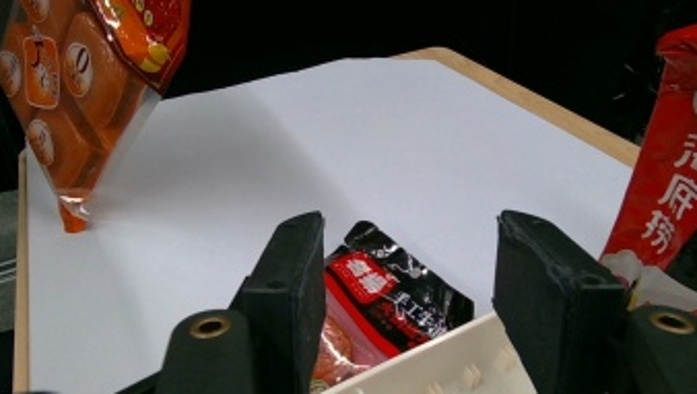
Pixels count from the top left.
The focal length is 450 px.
<question>If I'm looking through this camera, how far away is the orange packet at column 81, row 60?</question>
<answer>12 inches</answer>
<question>Find the depth of pixel column 627, row 60.</question>
<answer>59 inches</answer>
<question>I'd like the distance from the camera to pixel column 450, row 386.</question>
<answer>10 inches</answer>
<question>Is pixel column 155, row 223 more in the foreground than pixel column 192, row 337? Answer yes or no.</question>
<answer>No</answer>
<question>How far from the orange packet at column 81, row 60 is pixel column 155, row 223?</question>
<answer>5 inches</answer>
<question>What distance is pixel column 411, row 254 from the camera at?</question>
<answer>12 inches</answer>
<question>Depth comparison between pixel column 91, row 85 and pixel column 81, row 201: which is farther?</question>
<answer>Pixel column 81, row 201</answer>
<question>Please compute the straight-line distance between pixel column 81, row 201 and pixel column 411, row 254.</question>
<answer>10 inches</answer>
